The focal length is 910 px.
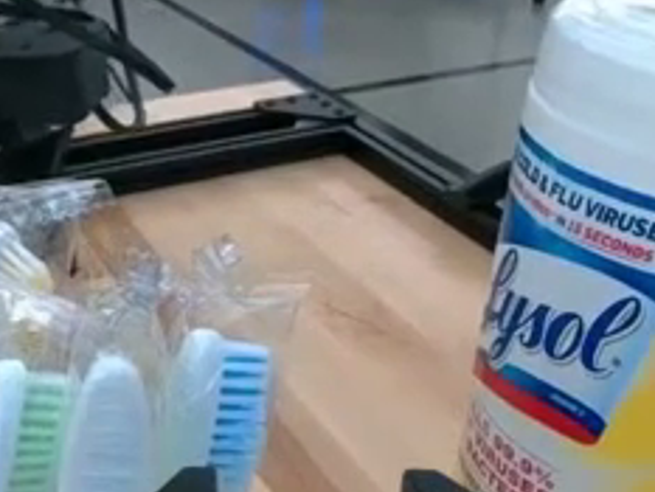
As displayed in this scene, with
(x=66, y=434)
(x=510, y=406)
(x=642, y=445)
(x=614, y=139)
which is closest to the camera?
(x=66, y=434)

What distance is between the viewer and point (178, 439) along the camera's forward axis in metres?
0.145

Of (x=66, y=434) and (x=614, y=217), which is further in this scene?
(x=614, y=217)

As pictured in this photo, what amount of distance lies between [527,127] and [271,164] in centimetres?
45.4

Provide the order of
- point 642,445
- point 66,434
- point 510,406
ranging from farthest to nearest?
point 510,406 > point 642,445 > point 66,434

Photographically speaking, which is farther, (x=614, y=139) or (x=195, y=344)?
(x=614, y=139)

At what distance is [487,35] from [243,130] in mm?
3773

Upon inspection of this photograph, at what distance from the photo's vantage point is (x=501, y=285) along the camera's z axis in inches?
11.20

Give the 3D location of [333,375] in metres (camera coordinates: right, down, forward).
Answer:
(0.002, 0.067, 0.468)

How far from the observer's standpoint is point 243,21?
4369mm

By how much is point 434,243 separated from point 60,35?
29.2cm

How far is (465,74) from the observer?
3.849m

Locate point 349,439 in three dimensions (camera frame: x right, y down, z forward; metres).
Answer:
(0.010, 0.091, 0.423)

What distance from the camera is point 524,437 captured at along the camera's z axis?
285 mm

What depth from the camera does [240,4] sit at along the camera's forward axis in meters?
4.670

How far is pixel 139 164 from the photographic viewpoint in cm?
65.7

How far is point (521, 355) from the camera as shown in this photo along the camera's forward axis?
27.8 cm

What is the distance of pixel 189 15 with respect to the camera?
443.5cm

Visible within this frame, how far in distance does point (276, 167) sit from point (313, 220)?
9.2cm

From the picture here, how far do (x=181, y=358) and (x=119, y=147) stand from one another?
0.576 m

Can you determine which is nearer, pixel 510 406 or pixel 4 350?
pixel 4 350

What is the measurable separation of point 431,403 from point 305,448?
2.91 inches

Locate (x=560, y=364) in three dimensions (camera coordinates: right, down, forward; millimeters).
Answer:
(65, 34, 265)
